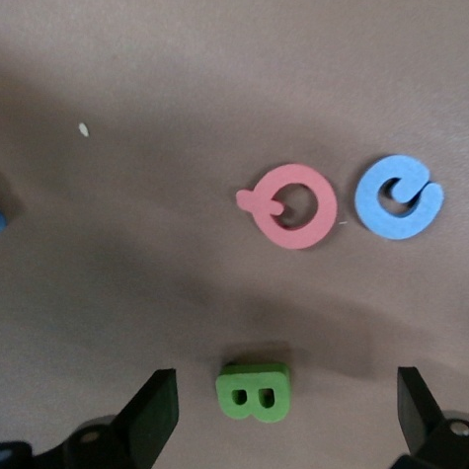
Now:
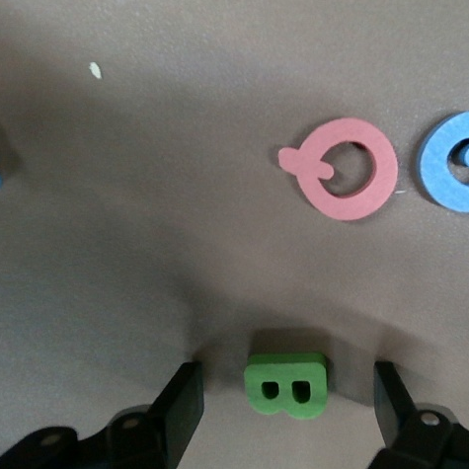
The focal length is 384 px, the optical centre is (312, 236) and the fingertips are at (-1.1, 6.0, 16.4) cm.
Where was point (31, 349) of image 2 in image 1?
[32, 366]
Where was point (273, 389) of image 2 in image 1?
[243, 396]
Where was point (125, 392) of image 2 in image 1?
[115, 402]
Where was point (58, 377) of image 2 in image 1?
[56, 391]
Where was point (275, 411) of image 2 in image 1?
[245, 415]
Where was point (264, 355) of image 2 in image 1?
[233, 367]
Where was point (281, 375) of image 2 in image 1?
[248, 384]
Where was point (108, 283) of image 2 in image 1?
[98, 307]
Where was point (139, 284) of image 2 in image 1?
[125, 308]
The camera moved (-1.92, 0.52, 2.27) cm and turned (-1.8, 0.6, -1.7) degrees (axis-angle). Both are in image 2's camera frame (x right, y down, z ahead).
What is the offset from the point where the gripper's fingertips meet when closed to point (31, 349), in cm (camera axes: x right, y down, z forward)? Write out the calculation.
In image 1: (32, 366)
Lens distortion: small
Corrected for the turn = (32, 366) rotated by (1.8, -0.6, 1.7) degrees = (25, 345)
Shift in x = 25 - 31 = -6 px, too small to triangulate
Depth ≈ 15.4 cm
Right of the camera = (x - centre x) * depth / focal length = (31 - 312) * 15.4 / 384 = -11.3 cm
Down from the camera = (y - centre y) * depth / focal length = (349 - 236) * 15.4 / 384 = 4.5 cm
From the fingertips = (right, down, depth) - fingertips = (-11.3, 4.5, 15.4) - (-1.1, 6.0, 16.4) = (-10.2, -1.5, -1.0) cm
Between the fingers? no
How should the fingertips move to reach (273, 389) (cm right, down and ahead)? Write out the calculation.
In image 1: (243, 396)
Lens distortion: small
Corrected for the turn = (243, 396) rotated by (1.8, -0.6, 1.7) degrees = (235, 380)
Shift in x = 235 - 273 = -38 px
Pixels from centre = 235 - 312 = -77 px
Depth = (focal length * move right - pixels from centre * move ahead) / shift = (384 * (-1.92) - (-77) * 2.27) / (-38) = (-737.28 - (-174.79)) / (-38) = -562.49 / (-38) = 14.8 cm
Right of the camera = (x - centre x) * depth / focal length = (273 - 312) * 14.8 / 384 = -1.5 cm
Down from the camera = (y - centre y) * depth / focal length = (389 - 236) * 14.8 / 384 = 5.9 cm
From the fingertips = (right, down, depth) - fingertips = (-1.5, 5.9, 14.8) - (-1.1, 6.0, 16.4) = (-0.4, -0.1, -1.6) cm
Between the fingers? yes
